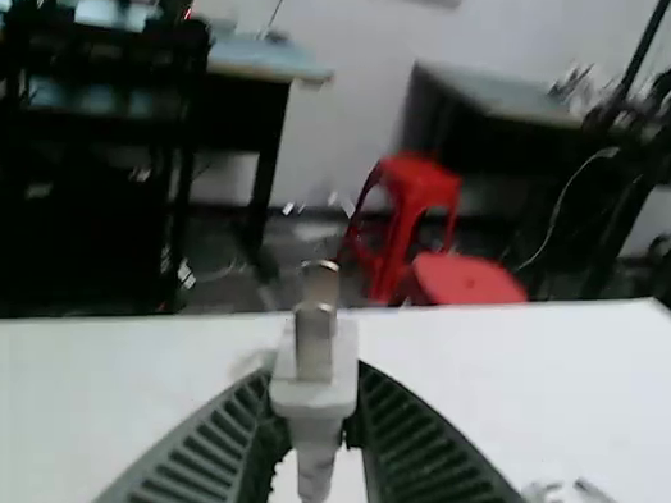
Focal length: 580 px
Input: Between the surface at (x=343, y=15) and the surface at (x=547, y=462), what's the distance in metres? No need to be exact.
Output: Approximately 1.4 meters
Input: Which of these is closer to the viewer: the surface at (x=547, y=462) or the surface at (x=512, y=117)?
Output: The surface at (x=547, y=462)
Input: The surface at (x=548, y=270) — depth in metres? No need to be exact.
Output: Approximately 1.9 meters
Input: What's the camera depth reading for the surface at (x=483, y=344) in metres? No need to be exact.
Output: Approximately 0.5 meters
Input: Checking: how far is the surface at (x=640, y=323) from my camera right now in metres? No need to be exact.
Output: Approximately 0.6 meters
